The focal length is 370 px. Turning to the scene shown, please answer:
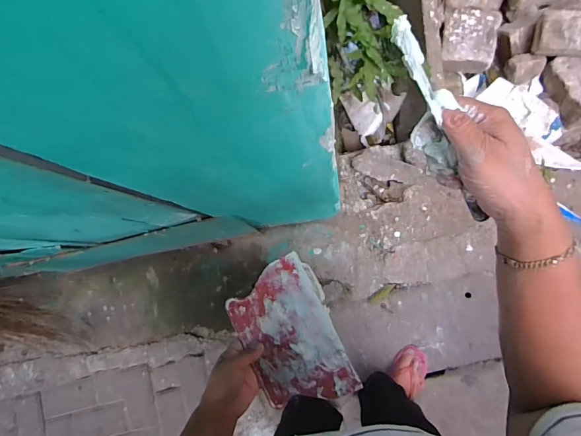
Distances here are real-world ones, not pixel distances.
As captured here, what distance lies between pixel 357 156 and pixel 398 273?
0.435m

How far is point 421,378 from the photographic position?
45.82 inches

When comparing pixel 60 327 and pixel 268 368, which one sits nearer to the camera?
pixel 268 368

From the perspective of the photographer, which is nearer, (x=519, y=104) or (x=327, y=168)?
(x=327, y=168)

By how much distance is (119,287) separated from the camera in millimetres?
1440

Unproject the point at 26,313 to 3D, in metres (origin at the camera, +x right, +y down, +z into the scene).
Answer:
(-1.011, 0.366, 1.419)

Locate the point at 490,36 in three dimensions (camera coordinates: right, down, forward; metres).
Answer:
(0.647, -0.587, 1.199)

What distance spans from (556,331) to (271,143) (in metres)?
0.351

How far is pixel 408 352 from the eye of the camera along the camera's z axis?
1.182 meters

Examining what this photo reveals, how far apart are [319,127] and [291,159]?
11.5 centimetres

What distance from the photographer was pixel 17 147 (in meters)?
0.412

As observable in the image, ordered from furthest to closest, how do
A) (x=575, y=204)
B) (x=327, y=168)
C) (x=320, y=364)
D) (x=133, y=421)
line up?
(x=133, y=421)
(x=575, y=204)
(x=327, y=168)
(x=320, y=364)

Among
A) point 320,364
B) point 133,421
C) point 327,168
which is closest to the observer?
point 320,364

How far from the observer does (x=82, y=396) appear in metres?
1.410

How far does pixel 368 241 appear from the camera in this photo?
1250mm

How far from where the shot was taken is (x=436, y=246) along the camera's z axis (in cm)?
118.6

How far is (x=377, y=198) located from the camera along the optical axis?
131.1 centimetres

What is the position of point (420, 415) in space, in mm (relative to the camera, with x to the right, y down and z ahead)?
(394, 595, 1118)

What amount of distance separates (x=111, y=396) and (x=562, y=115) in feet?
5.937

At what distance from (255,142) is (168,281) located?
1094mm

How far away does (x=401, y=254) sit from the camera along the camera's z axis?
121.3 cm

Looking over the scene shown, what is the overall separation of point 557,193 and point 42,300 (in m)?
1.903

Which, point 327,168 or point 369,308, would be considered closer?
point 327,168
